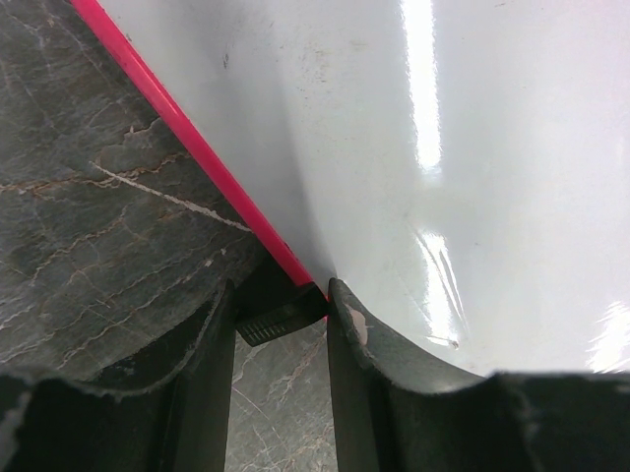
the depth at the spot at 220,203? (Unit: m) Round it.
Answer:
about 0.15 m
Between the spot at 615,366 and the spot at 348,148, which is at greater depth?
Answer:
the spot at 615,366
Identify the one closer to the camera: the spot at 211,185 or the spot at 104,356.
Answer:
the spot at 104,356
